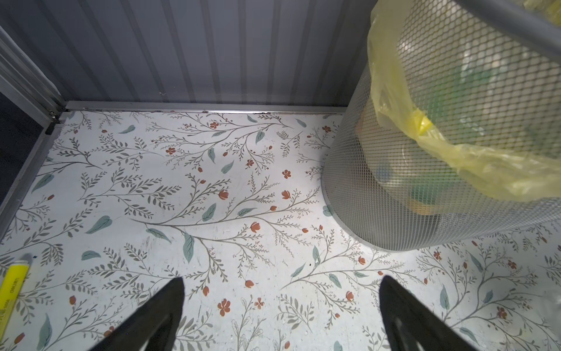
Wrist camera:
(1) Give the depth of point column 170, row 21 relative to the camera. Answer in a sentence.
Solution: The distance from the camera to point column 170, row 21 is 12.3 inches.
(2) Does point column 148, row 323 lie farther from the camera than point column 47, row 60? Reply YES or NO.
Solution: NO.
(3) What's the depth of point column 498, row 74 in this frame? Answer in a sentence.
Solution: The camera's distance to point column 498, row 74 comes out to 4.0 inches.
